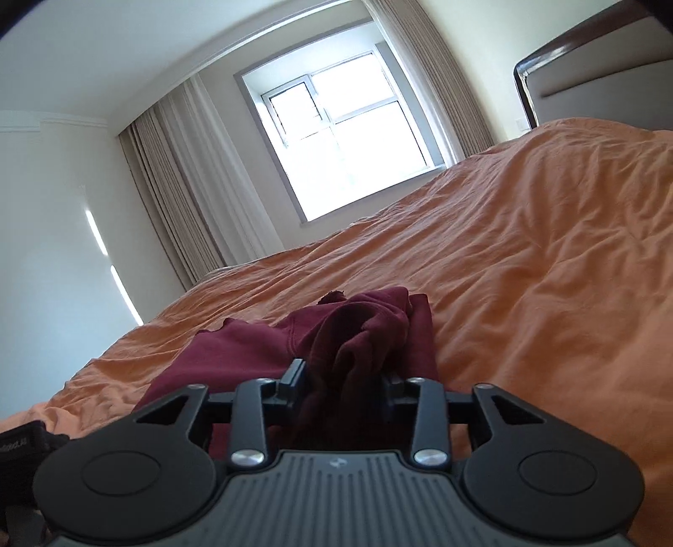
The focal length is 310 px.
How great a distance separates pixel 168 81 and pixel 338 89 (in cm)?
184.5

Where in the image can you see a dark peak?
(358,337)

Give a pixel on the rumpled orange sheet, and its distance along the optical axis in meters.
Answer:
(547, 251), 0.270 meters

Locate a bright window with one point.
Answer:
[349, 142]

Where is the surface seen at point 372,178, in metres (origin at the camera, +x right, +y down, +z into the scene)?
(0.350, -1.257, 3.244)

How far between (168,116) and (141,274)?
5.195 feet

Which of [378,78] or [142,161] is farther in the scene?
[378,78]

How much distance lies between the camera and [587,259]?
0.649 feet

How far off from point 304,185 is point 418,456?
3280 mm

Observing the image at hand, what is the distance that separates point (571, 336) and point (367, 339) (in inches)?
4.81

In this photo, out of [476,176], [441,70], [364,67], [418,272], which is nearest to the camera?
[418,272]

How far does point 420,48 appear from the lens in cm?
205.5

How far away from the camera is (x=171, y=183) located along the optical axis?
2.588 meters

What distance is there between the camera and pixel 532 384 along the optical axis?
13.1 centimetres

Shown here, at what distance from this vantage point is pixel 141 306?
2.220 m

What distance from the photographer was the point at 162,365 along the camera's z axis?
0.509m

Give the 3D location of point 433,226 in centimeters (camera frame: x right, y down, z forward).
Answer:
(15.6, -11.1, 49.7)

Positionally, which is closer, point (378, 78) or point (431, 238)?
point (431, 238)

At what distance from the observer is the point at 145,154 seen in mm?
2482

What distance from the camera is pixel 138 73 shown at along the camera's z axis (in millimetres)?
1834
